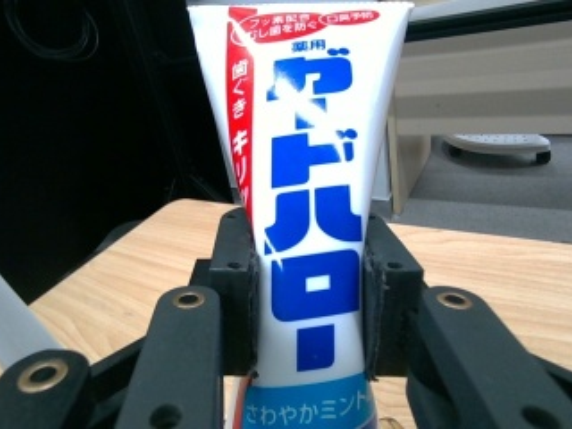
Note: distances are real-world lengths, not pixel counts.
what is distance between the point at (8, 159) and the point at (456, 81)
135 centimeters or so.
Please tell me the depth of the point at (431, 120) as seen from the camera.
130 centimeters or so.
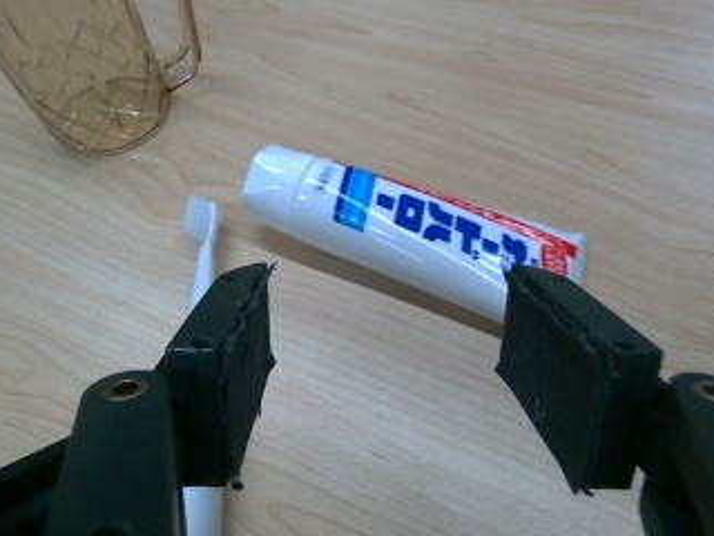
what is distance between the point at (561, 132) and the point at (525, 501)
19 centimeters or so.
Please tell me the depth of the point at (592, 454) as seen from the camera.
7 centimeters or so.
